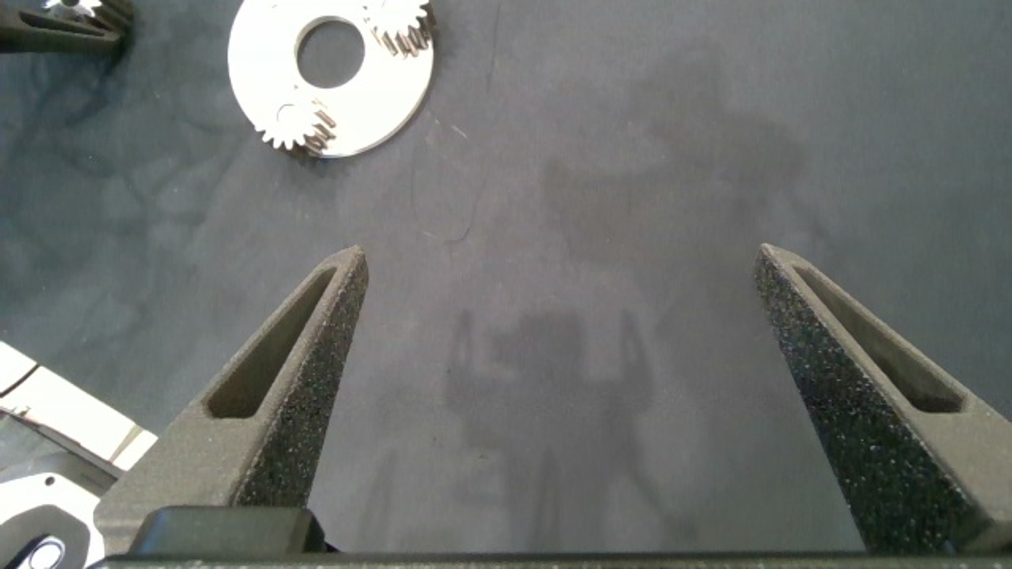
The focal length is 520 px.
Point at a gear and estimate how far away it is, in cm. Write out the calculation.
Location: (396, 29)
Edges: (370, 28), (432, 28)
Span in pixels = 432 - 370 = 62 px
Physical span ≈ 3.9 cm
Depth = focal length * physical span / span in pixels = 520 * 3.9 / 62 = 32.7 cm
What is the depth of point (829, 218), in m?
0.321
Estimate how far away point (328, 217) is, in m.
0.342
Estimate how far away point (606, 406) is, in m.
0.327
